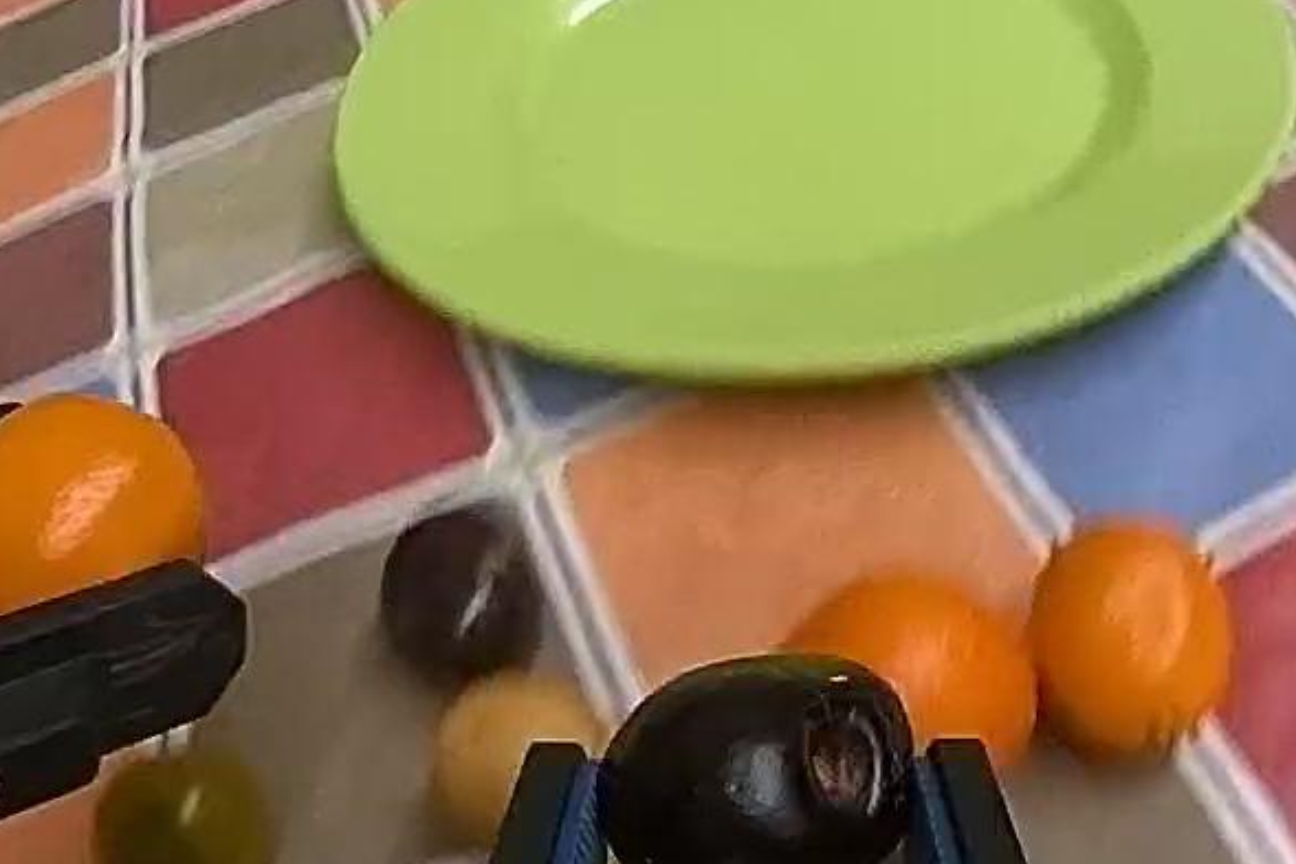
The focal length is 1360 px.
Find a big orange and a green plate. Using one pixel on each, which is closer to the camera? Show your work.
Big orange: at (958, 671), depth ≈ 16.7 cm
Green plate: at (788, 106), depth ≈ 30.6 cm
Compare the depths: 16.7 < 30.6
Answer: big orange
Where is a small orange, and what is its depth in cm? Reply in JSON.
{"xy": [67, 493], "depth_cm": 13.0}
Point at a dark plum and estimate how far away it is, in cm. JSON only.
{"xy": [762, 781], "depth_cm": 11.0}
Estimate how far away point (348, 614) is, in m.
0.23
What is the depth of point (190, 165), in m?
0.33
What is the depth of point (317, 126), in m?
0.33
